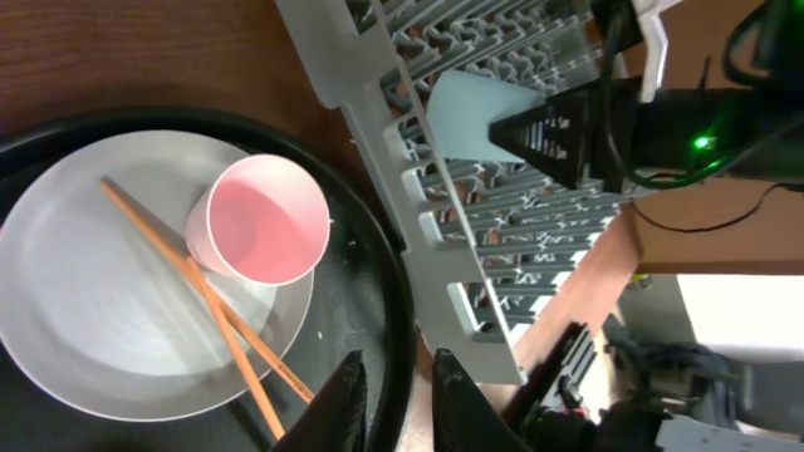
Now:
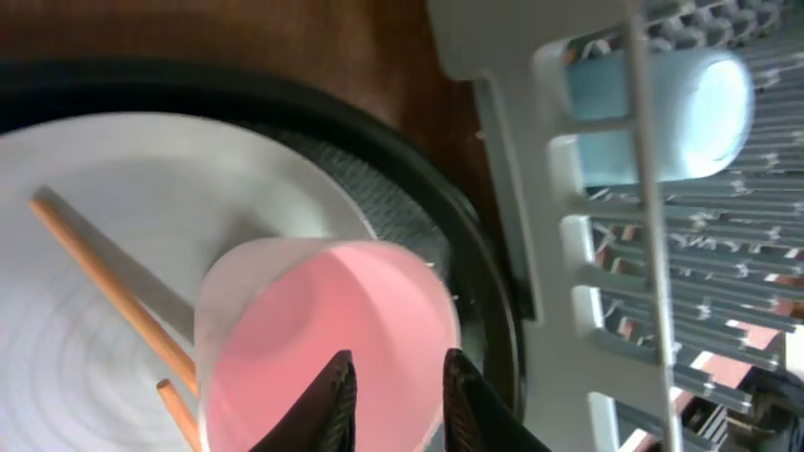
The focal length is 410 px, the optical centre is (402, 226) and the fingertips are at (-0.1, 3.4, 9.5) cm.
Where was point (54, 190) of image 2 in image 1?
[110, 177]
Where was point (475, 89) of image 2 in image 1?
[343, 114]
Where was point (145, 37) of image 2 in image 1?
[146, 96]
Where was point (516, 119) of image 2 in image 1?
[364, 123]
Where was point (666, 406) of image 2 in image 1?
[480, 272]
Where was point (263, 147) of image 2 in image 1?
[212, 144]
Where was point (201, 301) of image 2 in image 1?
[187, 234]
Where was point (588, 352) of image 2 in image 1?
[438, 257]
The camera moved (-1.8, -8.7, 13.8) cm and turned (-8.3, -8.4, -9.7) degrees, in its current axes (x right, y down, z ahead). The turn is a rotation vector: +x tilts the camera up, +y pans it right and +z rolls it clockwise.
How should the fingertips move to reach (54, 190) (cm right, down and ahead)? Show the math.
In image 1: (110, 177)
Lens distortion: small
Corrected for the turn = (110, 177) rotated by (8.3, 8.4, 9.7) degrees = (200, 81)
Shift in x = 200 - 54 = 146 px
Pixels from centre = 200 - 402 = -202 px
Depth = (focal length * move right - pixels from centre * move ahead) / shift = (410 * (-1.8) - (-202) * 13.8) / 146 = (-738 - (-2787.6)) / 146 = 2049.6 / 146 = 14.0 cm
Right of the camera ~ -12.1 cm
Down from the camera ~ -1.3 cm
Offset = (right, down, depth) - fingertips = (-12.1, -1.3, 14.0) - (-0.1, 3.4, 9.5) = (-12.0, -4.7, 4.5) cm
Between the fingers? no
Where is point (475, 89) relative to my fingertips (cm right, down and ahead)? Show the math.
In image 1: (343, 114)
Lens distortion: small
Corrected for the turn = (343, 114) rotated by (8.3, 8.4, 9.7) degrees = (428, 45)
Shift in x = 428 - 475 = -47 px
Pixels from centre = 428 - 402 = 26 px
Depth = (focal length * move right - pixels from centre * move ahead) / shift = (410 * (-1.8) - 26 * 13.8) / (-47) = (-738 - 358.8) / (-47) = -1096.8 / (-47) = 23.3 cm
Right of the camera = (x - centre x) * depth / focal length = (475 - 402) * 23.3 / 410 = 4.1 cm
Down from the camera = (y - centre y) * depth / focal length = (89 - 226) * 23.3 / 410 = -7.8 cm
Offset = (right, down, depth) - fingertips = (4.1, -7.8, 23.3) - (-0.1, 3.4, 9.5) = (4.2, -11.2, 13.8) cm
Between the fingers? no
